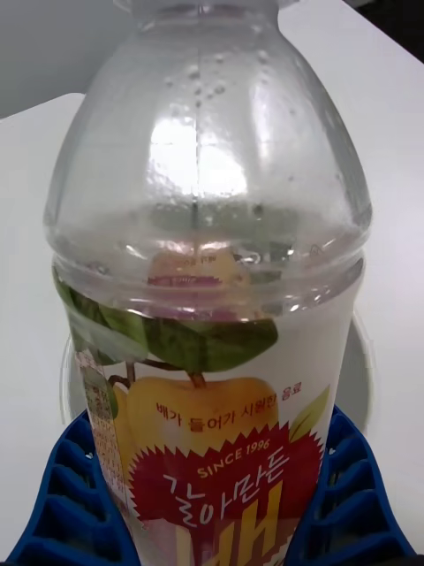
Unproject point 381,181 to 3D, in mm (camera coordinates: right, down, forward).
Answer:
(282, -170, 563)

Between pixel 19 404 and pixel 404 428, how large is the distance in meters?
0.472

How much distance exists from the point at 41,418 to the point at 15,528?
11.1cm

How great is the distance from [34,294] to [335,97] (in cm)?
62.2

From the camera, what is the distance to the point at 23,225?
53.2cm

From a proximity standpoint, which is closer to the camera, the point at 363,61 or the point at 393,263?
the point at 393,263

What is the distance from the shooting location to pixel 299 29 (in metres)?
0.723

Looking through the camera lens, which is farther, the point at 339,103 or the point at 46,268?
the point at 339,103

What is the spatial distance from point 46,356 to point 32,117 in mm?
449

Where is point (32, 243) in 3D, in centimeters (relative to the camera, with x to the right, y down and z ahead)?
(-26.4, -6.3, 51.8)

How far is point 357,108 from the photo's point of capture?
62.8cm

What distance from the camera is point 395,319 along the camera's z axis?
1.544 ft

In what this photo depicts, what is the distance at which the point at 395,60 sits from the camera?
681 mm

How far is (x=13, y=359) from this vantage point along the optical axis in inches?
17.58

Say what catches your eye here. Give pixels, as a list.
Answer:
- bottle [208,293]

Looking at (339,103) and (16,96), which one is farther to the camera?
(16,96)

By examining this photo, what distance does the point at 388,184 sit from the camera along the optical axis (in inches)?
22.06

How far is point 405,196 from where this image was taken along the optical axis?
1.806 ft
